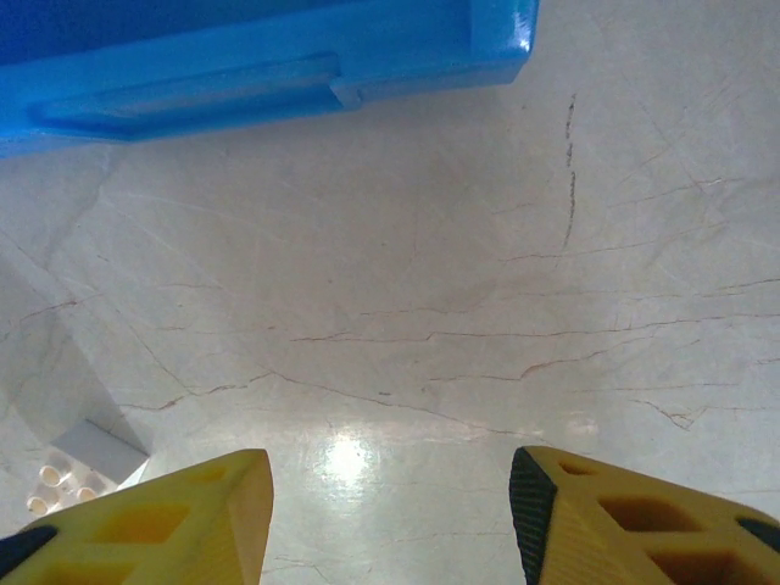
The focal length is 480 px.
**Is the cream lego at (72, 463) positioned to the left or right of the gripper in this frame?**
left

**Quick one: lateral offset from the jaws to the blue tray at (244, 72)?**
0.032 meters left

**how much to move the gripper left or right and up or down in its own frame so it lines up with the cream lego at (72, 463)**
0.119 meters left, then 0.064 meters down

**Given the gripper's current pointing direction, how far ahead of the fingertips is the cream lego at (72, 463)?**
0.064 meters

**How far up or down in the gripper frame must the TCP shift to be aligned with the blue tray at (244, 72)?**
0.070 meters up

